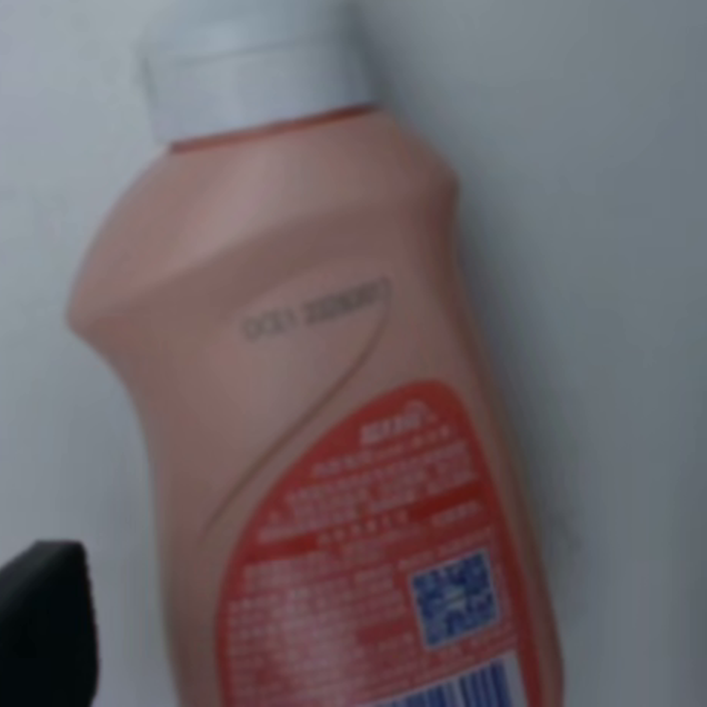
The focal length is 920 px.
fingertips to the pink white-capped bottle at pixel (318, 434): 2.5 centimetres
